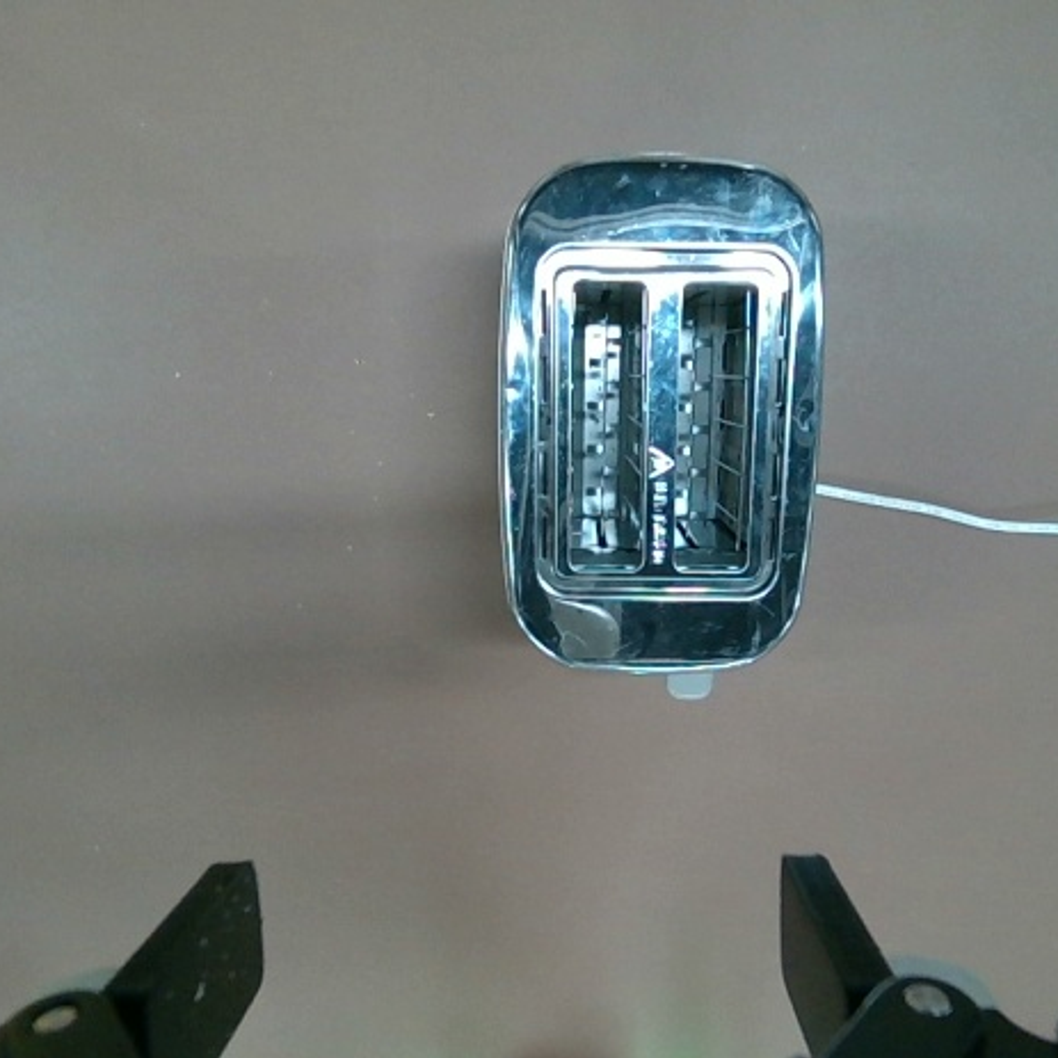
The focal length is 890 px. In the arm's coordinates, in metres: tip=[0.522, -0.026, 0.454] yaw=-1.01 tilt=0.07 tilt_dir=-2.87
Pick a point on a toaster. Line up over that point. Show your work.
Toaster: pixel (663, 229)
Where the gripper would land: (562, 566)
Error right in the image: about 0.050 m
Error up in the image: about 0.159 m
Image right, in the arm's axes = (cos(yaw), sin(yaw)) = (cos(-1.01), sin(-1.01)) = (0.532, -0.847)
Image up, in the arm's axes = (-sin(yaw), cos(yaw)) = (0.847, 0.532)
Move = error right * image right + error up * image up = 0.050 * (0.532, -0.847) + 0.159 * (0.847, 0.532) = (0.161, 0.042) m
Goal = tip + move = (0.522, -0.026) + (0.161, 0.042) = (0.683, 0.016) m
Length of the move = sqrt(0.161^2 + 0.042^2) = 0.166 m
Lined up before moving (within 0.02 m)? 0.166 >= 0.02, so no
